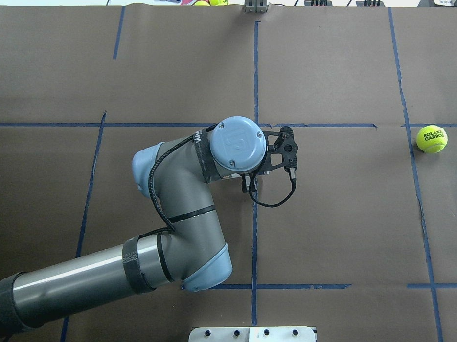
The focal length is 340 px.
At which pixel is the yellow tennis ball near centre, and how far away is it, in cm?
(430, 138), 82.2 cm
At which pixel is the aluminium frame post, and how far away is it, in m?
(256, 1), 0.992 m
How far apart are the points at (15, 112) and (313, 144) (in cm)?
78.8
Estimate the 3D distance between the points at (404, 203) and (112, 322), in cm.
71.1
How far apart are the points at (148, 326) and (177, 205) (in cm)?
39.7
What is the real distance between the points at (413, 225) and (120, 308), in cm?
68.5
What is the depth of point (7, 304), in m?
0.446
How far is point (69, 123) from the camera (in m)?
0.894
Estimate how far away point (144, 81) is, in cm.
94.1
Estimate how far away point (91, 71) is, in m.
0.948
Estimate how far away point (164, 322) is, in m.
0.730
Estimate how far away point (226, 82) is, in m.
0.943
